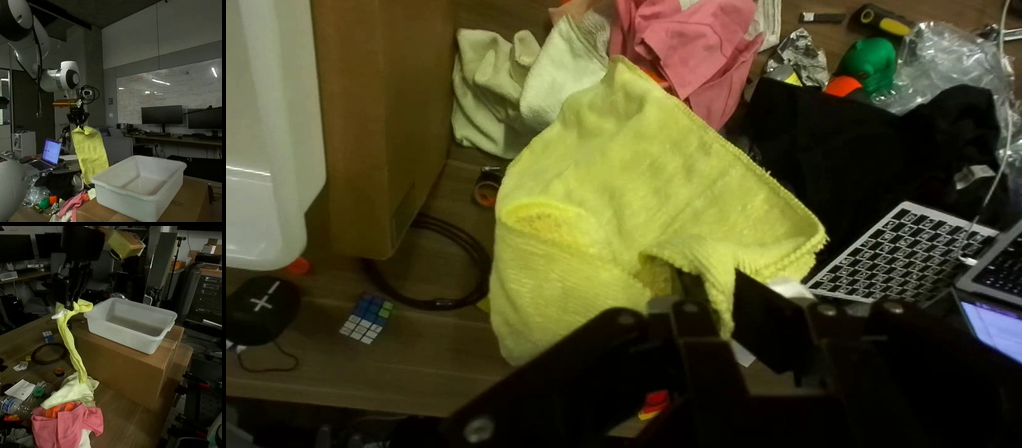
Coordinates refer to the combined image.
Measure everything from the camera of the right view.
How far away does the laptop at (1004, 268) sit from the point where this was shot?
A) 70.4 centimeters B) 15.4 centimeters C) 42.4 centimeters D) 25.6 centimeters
A

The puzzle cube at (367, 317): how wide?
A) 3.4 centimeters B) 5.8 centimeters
B

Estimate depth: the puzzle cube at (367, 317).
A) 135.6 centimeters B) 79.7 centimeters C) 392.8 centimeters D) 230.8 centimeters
B

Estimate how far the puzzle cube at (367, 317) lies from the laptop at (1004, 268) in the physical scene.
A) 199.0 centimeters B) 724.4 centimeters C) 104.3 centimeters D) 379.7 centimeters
C

